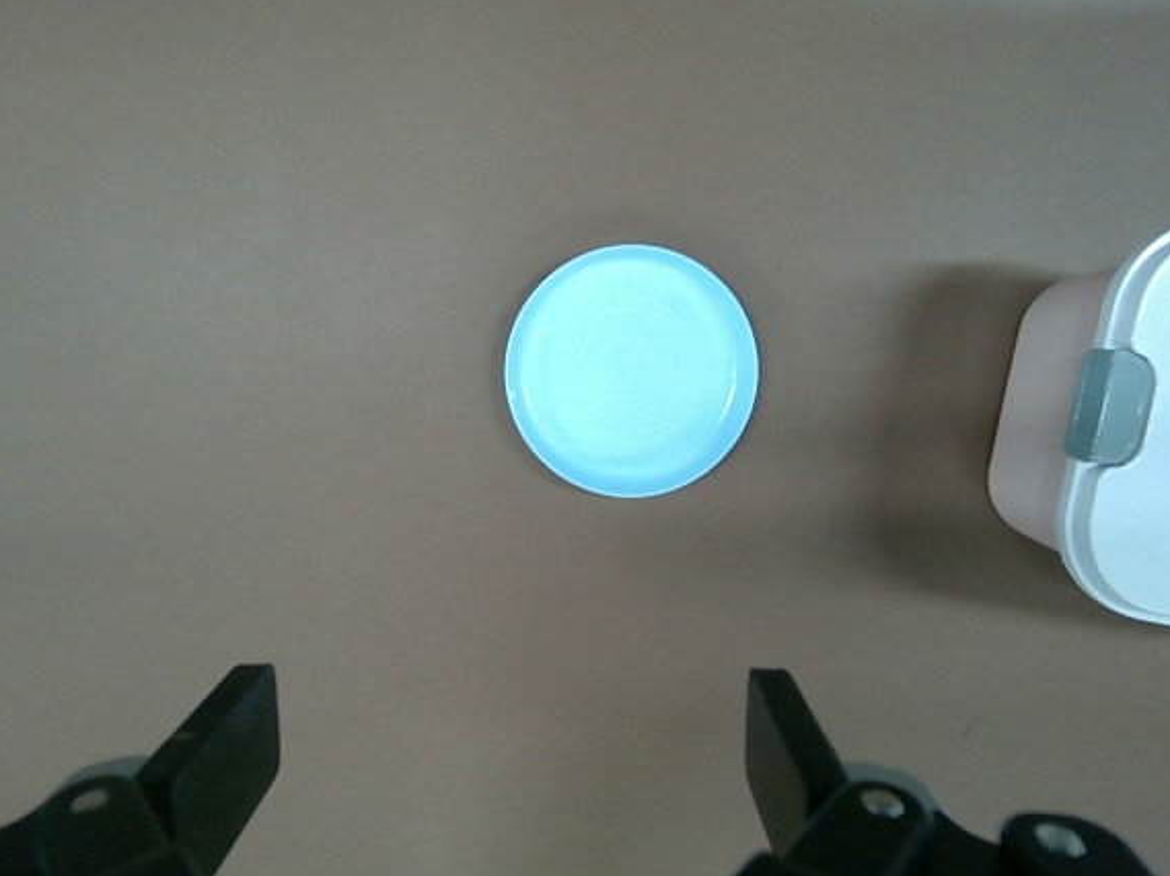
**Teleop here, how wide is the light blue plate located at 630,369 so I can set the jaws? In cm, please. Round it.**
approximately 19 centimetres

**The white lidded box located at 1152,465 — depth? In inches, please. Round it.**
approximately 18 inches

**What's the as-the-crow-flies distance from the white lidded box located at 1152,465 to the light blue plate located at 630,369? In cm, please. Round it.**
approximately 33 centimetres

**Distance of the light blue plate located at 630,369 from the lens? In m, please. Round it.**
approximately 0.60 metres

